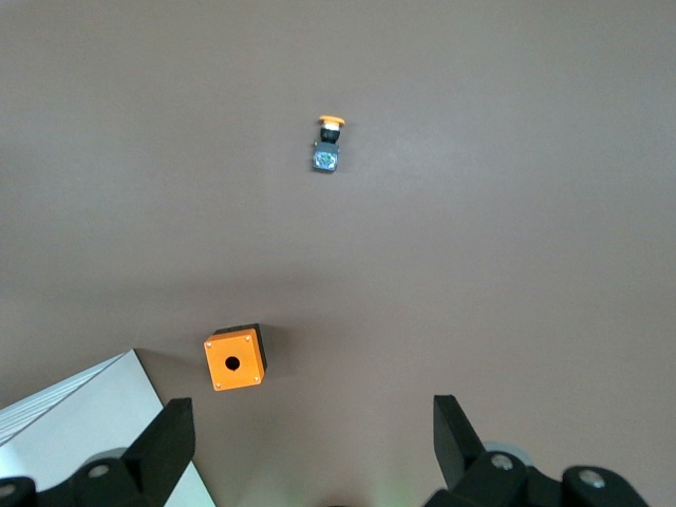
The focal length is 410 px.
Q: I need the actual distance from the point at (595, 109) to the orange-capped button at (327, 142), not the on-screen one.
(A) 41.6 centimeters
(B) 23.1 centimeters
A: A
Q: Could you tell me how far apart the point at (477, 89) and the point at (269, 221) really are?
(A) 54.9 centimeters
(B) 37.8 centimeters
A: B
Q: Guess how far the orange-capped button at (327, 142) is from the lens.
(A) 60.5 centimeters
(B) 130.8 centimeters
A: A
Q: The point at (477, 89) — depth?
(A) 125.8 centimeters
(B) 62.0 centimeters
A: B
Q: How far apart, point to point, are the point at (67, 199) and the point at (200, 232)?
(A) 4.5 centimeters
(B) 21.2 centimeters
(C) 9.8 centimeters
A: B
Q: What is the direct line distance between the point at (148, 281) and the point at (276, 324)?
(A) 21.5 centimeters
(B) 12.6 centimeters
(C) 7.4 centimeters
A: A
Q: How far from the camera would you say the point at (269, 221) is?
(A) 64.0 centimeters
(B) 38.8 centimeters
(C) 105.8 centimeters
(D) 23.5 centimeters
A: A
